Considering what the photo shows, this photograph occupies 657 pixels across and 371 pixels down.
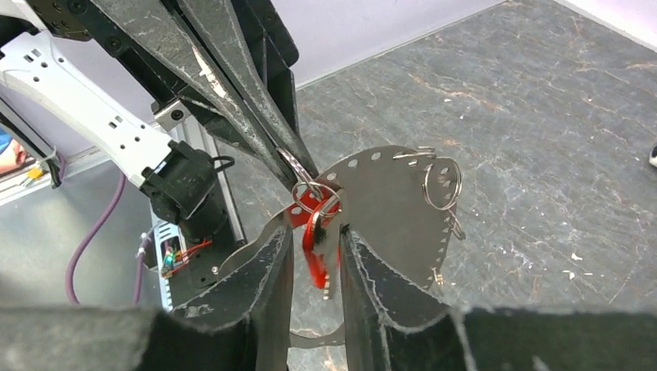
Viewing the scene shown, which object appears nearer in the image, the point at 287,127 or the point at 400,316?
the point at 400,316

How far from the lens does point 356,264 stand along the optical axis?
0.10 meters

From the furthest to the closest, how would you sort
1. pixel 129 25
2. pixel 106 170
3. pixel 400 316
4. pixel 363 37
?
pixel 363 37 > pixel 106 170 > pixel 129 25 > pixel 400 316

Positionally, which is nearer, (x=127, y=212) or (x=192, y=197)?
(x=192, y=197)

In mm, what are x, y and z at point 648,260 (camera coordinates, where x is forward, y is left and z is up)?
(450, -352, -82)

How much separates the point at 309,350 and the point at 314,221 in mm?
360

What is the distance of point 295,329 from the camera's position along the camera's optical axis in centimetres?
47.8

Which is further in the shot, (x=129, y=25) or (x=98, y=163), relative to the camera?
(x=98, y=163)

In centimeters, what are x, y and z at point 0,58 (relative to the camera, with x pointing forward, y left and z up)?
(41.1, 33.9, 13.1)

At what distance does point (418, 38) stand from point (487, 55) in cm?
14.2

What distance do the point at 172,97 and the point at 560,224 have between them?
18.67 inches

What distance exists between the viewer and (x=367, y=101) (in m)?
0.71

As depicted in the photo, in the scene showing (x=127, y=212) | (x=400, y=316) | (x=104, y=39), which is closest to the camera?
(x=400, y=316)

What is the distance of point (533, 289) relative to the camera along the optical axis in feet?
1.49

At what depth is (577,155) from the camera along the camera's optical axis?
554mm

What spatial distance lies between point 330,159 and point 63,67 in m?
0.37

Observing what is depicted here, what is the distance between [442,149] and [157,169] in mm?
395

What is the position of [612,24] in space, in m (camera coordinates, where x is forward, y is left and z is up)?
(0.722, -0.499, 0.285)

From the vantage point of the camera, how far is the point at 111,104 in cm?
46.0

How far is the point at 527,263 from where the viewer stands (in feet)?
1.56

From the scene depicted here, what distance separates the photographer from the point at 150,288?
0.55 metres

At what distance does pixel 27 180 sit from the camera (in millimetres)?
754
